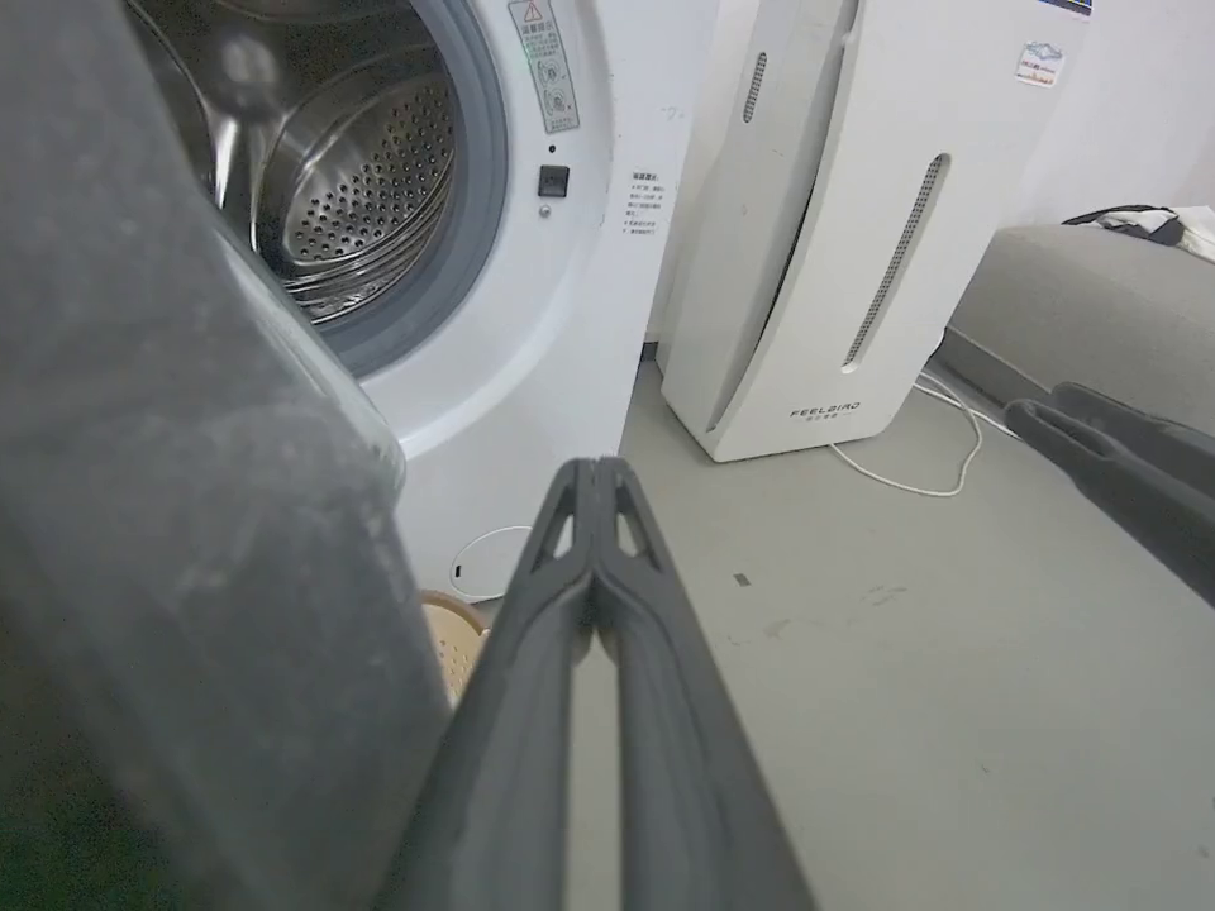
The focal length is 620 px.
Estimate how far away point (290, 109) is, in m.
0.66
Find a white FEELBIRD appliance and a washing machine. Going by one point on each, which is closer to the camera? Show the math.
White FEELBIRD appliance: at (854, 229), depth ≈ 76.7 cm
Washing machine: at (563, 353), depth ≈ 51.8 cm
Compare the depths: 51.8 < 76.7
Answer: washing machine
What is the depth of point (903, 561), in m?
0.89
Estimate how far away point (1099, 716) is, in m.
0.72
